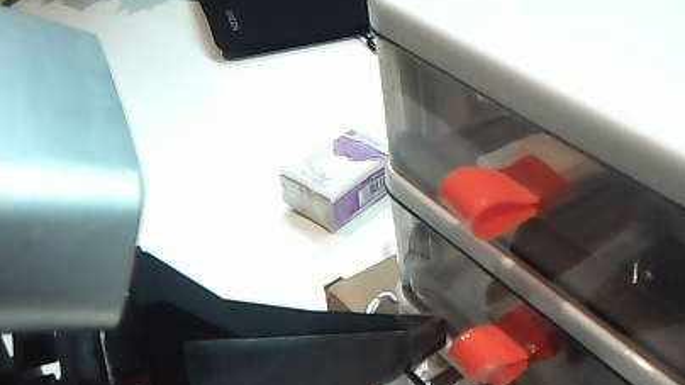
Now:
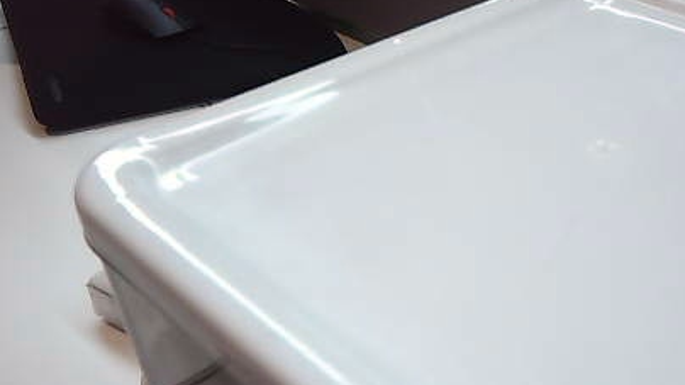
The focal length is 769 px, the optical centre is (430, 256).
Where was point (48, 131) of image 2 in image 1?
[226, 57]
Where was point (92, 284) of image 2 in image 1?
[283, 174]
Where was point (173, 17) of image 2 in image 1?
out of view
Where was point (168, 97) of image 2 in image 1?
[329, 28]
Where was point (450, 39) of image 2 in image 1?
out of view
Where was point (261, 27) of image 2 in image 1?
out of view
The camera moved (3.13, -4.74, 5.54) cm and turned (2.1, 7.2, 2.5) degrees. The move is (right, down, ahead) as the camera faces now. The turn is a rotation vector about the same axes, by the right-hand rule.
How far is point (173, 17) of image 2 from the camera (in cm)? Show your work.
Same point in image 1: out of view, so can't triangulate
Depth by eye ≈ 77.2 cm
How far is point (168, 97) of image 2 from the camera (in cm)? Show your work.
Same point in image 1: (329, 28)
Lens distortion: small
Corrected for the turn = (329, 28) rotated by (-2.1, -7.2, -2.5) degrees = (221, 60)
Parallax in x = 221 − 168 = 53 px
Pixels from centre = 221 − 430 = -209 px
Depth = (focal length × move right − pixels from centre × move ahead) ÷ parallax = (769 × 3.13 − (-209) × 5.54) ÷ 53 = (2406.97 − (-1157.86)) ÷ 53 = 3564.83 ÷ 53 = 67.3 cm
